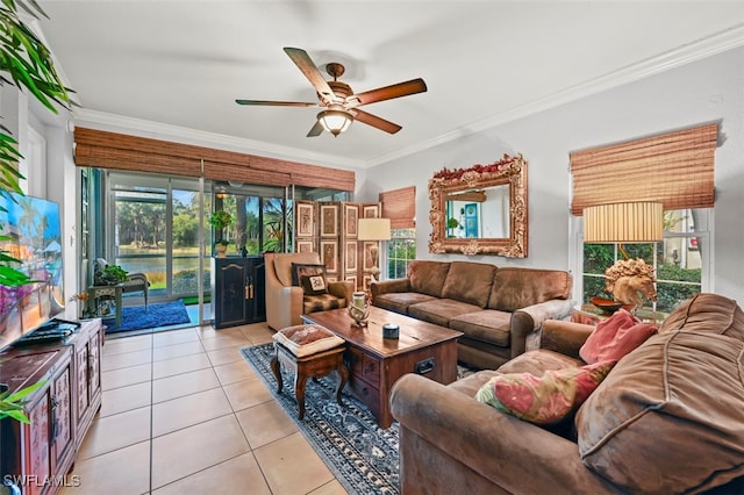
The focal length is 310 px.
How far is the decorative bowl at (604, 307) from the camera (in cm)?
233.2
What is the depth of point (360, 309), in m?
2.59
